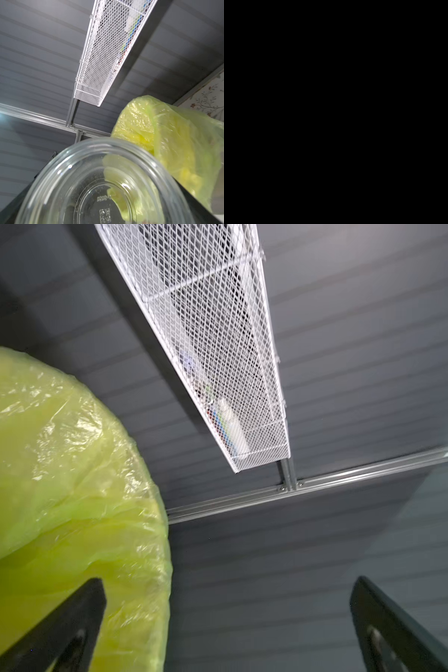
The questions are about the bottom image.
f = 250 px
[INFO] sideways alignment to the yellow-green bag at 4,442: Left by 17.9 centimeters.
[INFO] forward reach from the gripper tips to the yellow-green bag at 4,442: 11.9 centimeters.
